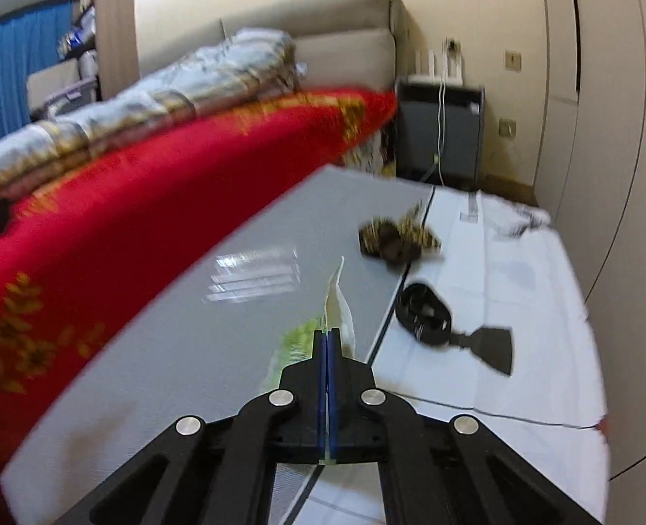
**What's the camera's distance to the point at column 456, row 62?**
approximately 103.3 centimetres

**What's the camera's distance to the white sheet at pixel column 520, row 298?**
approximately 26.7 centimetres

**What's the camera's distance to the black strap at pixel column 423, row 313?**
approximately 23.4 centimetres

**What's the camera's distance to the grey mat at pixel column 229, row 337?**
approximately 25.7 centimetres

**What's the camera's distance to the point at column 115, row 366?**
approximately 22.7 centimetres

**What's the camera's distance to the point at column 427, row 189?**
approximately 51.2 centimetres

